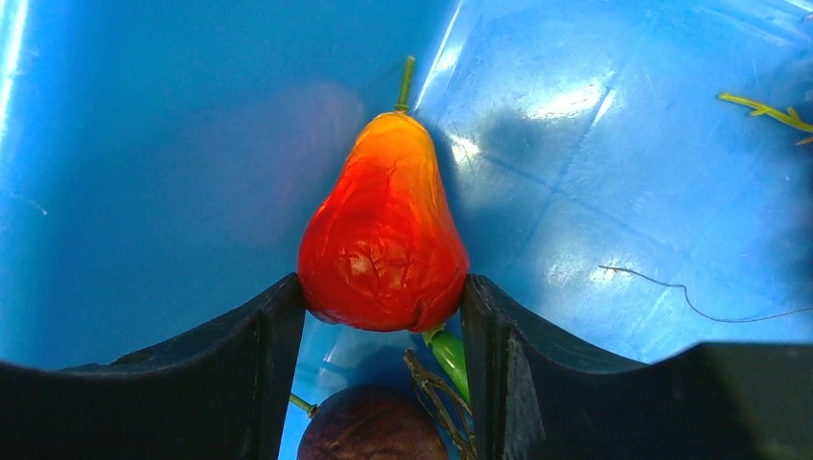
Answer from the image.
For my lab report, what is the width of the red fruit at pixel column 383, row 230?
around 0.050 m
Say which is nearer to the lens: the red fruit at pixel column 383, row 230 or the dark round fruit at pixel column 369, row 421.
the red fruit
